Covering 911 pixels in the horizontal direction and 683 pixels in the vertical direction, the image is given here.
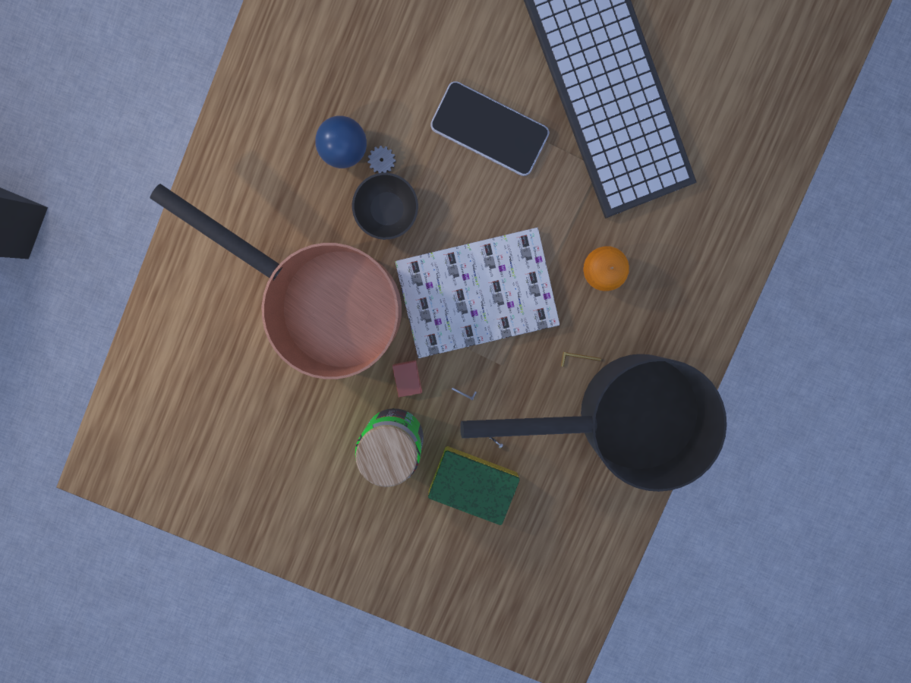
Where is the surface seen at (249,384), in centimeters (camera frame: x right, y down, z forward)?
(-28.7, 6.0, 97.4)

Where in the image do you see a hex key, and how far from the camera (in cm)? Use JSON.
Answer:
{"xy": [578, 356], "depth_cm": 96.9}

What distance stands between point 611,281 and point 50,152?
1.480 meters

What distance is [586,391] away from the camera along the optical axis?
969 millimetres

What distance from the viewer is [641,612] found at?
5.886ft

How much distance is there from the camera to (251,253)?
2.818ft

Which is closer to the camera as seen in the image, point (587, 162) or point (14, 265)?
point (587, 162)

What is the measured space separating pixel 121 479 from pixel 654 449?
0.748 meters

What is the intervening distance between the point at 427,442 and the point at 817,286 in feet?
4.047

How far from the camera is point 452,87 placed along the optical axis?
0.935 meters

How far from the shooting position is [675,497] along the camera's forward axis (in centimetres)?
177.3

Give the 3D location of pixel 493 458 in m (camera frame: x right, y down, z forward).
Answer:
(0.054, 0.165, 0.983)

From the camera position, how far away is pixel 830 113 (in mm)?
949

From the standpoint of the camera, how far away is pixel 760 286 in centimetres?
96.6

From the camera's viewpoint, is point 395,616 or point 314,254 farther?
point 395,616

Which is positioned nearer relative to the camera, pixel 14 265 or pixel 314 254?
pixel 314 254

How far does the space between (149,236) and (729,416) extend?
1.509 m

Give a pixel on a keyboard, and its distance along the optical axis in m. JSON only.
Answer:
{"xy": [612, 100], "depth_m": 0.933}

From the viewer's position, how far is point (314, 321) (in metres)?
0.962
